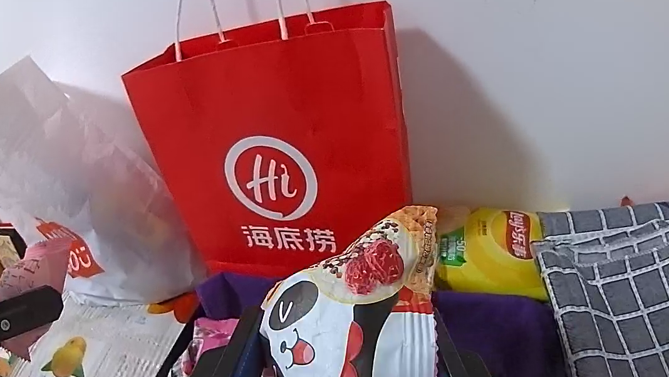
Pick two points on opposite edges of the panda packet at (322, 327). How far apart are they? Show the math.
Real size ≈ 4.4 cm
Edge pixels: (261, 327), (435, 328)
Size in the image = √((435 − 261)² + (328 − 327)²) = 174 px
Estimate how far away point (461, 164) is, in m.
0.402
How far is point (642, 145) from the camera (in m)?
0.338
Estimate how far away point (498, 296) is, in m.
0.330
